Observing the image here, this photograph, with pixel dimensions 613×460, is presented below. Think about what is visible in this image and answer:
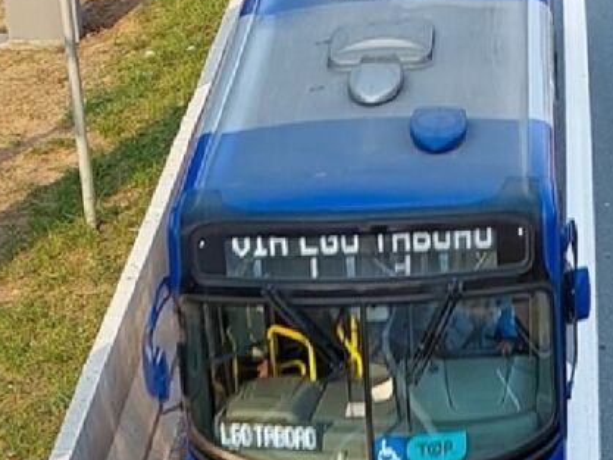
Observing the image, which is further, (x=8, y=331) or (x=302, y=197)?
(x=8, y=331)

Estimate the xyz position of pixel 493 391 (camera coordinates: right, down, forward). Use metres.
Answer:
(0.92, 0.79, 7.96)

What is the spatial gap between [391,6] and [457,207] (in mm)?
2288

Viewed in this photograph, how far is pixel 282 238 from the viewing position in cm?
775

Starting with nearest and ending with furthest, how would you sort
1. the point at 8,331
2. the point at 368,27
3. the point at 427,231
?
the point at 427,231 < the point at 368,27 < the point at 8,331

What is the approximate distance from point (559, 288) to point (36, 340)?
188 inches

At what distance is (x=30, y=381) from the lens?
1101 cm

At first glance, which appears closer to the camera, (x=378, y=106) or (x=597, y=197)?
(x=378, y=106)

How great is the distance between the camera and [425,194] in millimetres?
7773

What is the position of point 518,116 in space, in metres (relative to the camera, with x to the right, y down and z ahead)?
(1.12, -0.60, 8.60)

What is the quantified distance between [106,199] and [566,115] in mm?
3908

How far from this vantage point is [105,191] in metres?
13.4

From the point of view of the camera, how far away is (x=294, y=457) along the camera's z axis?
805 centimetres

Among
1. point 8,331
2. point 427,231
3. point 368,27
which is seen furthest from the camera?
point 8,331

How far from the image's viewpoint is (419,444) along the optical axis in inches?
311

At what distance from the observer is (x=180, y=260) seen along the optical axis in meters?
7.92

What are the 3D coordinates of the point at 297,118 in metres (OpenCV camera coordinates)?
(-0.05, -0.59, 8.62)

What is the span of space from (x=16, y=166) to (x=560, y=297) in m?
7.19

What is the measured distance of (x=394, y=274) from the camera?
7693 mm

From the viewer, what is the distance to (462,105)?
28.3ft

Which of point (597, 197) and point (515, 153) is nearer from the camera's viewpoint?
point (515, 153)

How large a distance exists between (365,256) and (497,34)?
2208 millimetres

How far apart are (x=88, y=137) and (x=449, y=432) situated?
7095 millimetres
